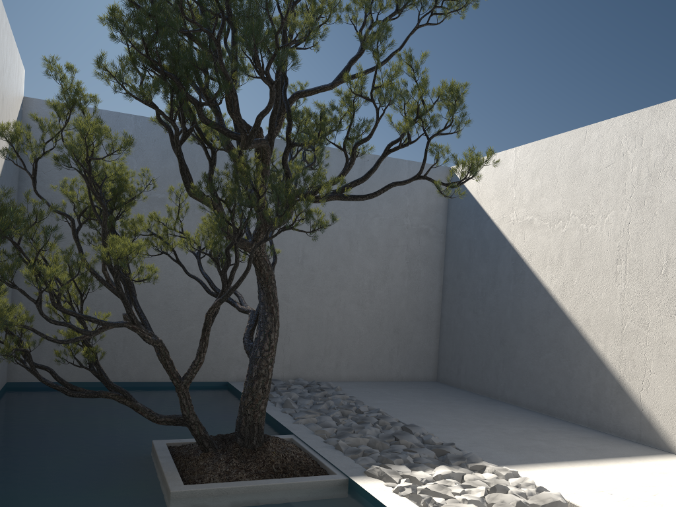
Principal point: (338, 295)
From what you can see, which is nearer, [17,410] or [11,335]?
[11,335]

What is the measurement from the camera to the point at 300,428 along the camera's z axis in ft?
14.8

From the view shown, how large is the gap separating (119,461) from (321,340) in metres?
3.53

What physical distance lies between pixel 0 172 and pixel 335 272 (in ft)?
11.8

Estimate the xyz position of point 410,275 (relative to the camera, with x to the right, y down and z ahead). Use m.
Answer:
(0.91, -0.25, 7.31)

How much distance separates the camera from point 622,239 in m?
4.99

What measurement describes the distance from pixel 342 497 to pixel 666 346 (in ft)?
9.72

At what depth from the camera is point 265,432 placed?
450 cm

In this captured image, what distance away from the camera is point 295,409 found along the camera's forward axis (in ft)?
16.7

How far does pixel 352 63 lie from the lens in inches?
128

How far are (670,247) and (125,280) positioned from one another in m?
4.04

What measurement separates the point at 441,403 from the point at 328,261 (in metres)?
2.10

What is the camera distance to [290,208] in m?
2.79

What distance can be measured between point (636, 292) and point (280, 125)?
3.33 meters

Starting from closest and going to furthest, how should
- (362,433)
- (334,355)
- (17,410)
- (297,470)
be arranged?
(297,470), (362,433), (17,410), (334,355)

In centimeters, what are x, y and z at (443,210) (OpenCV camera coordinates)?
(135, -109, 747)

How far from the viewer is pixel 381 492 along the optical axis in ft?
10.4

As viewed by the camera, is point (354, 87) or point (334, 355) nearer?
point (354, 87)

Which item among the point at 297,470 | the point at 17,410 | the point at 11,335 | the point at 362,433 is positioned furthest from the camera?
the point at 17,410

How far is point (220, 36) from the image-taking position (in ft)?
7.87

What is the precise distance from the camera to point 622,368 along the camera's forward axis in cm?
491

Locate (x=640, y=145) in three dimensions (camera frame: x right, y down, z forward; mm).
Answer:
(2525, -1254, 4872)

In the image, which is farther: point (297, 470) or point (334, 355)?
point (334, 355)
